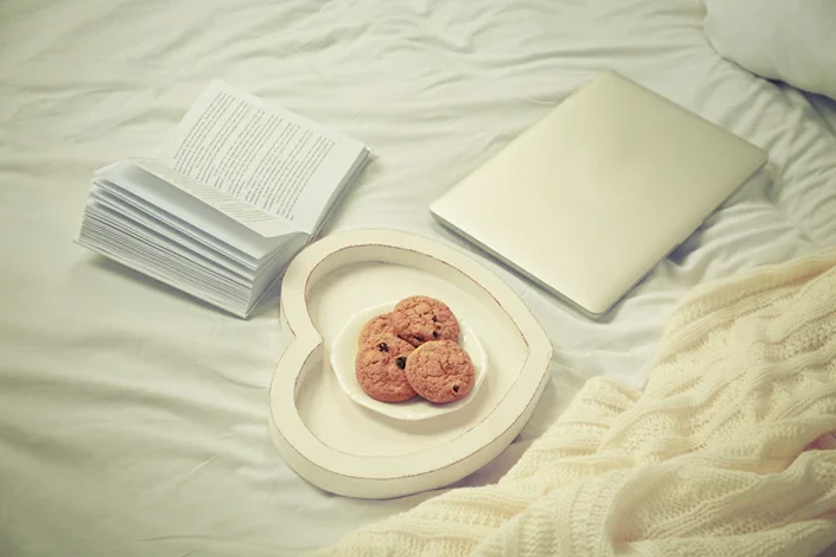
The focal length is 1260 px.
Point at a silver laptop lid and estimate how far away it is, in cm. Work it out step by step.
Position in the image: (598, 190)
Endpoints: (464, 234), (743, 139)
Apparent size = sqrt((743 - 464)**2 + (234 - 139)**2) = 295 px
Real size ~ 33.9 cm
Depth = focal length * real size / apparent size = 1260 * 33.9 / 295 = 144.8 cm
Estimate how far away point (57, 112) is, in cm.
147.9
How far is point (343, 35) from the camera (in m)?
1.63
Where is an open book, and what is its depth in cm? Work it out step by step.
Position in the image: (223, 198)
Endpoints: (89, 248), (362, 145)
Apparent size = sqrt((362 - 89)**2 + (248 - 145)**2) = 292 px
Real size ~ 31.2 cm
Depth = focal length * real size / apparent size = 1260 * 31.2 / 292 = 134.6 cm
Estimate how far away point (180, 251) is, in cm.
131.6
